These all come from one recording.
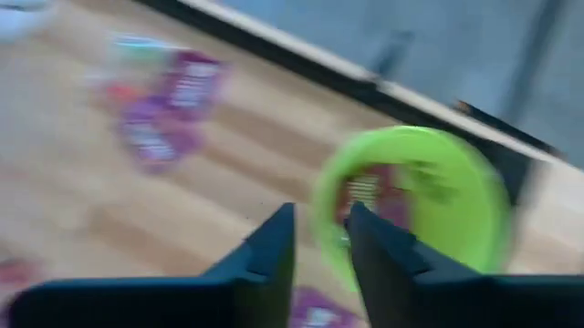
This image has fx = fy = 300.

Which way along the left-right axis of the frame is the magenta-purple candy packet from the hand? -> left
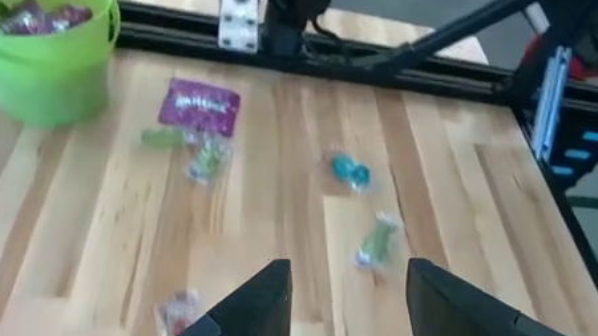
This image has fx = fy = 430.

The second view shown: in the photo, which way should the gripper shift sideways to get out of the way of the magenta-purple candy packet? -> right
